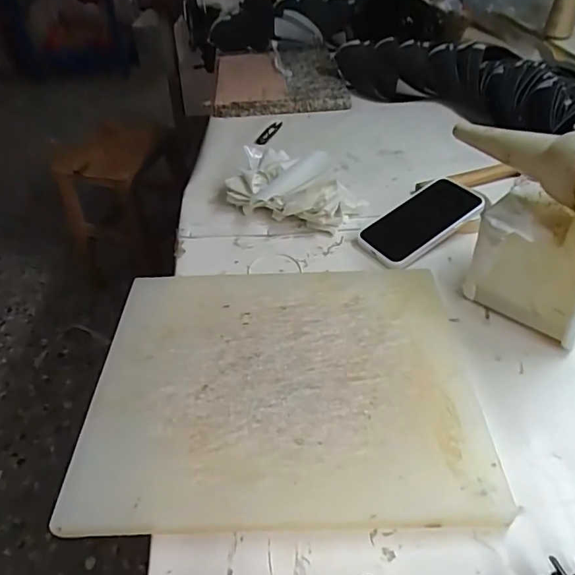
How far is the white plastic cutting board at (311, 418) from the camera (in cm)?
47.6
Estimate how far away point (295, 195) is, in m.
0.675
